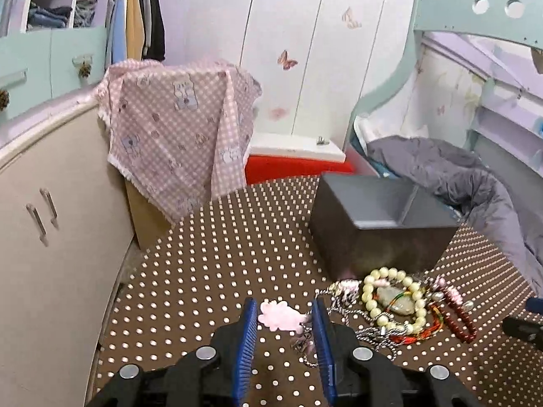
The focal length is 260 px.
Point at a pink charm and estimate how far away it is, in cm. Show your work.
Location: (277, 316)
Edge pixels: (281, 330), (285, 301)
Size in pixels = √((285 - 281)² + (330 - 301)²) = 29 px
Real size ≈ 1.5 cm
Depth = focal length · real size / size in pixels = 260 · 1.5 / 29 = 13.4 cm
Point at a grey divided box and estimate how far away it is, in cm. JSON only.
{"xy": [367, 224], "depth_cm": 19.9}
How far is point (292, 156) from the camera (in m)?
1.377
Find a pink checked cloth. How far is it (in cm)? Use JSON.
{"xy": [180, 126], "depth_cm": 77.7}
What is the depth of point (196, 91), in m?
0.714
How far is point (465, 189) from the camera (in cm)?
98.0
